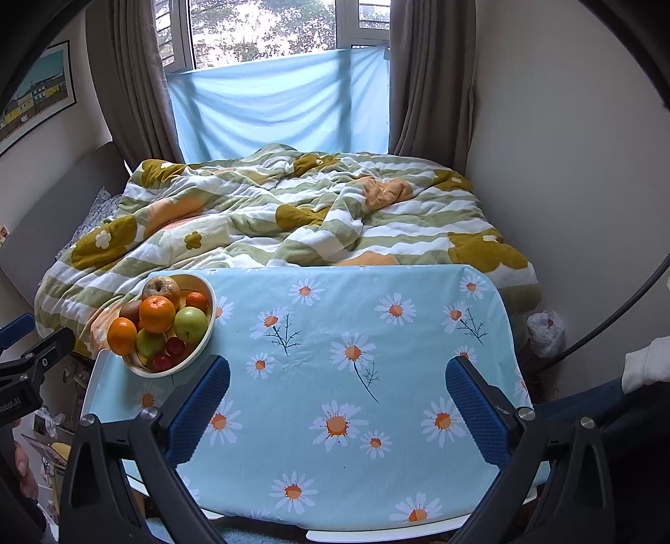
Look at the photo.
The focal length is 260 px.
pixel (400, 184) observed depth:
91.7cm
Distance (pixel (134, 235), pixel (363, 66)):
140.2cm
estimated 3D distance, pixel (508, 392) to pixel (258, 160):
131.3cm
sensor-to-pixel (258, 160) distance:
113.4cm
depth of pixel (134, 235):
75.0cm
